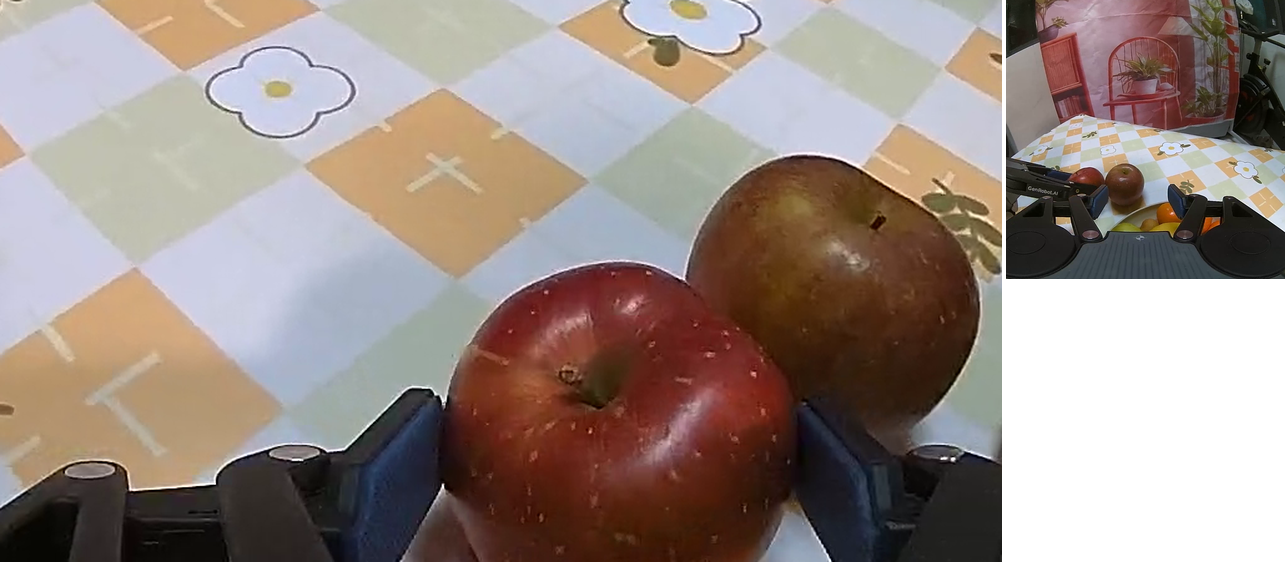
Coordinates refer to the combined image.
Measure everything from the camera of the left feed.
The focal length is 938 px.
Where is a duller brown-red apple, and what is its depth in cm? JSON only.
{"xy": [832, 297], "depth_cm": 17.7}
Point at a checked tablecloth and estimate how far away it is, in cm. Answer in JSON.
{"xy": [134, 121], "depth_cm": 23.5}
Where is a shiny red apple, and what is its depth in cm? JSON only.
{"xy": [620, 458], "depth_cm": 12.6}
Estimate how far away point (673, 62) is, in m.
0.317
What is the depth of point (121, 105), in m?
0.239
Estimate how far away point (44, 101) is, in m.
0.232
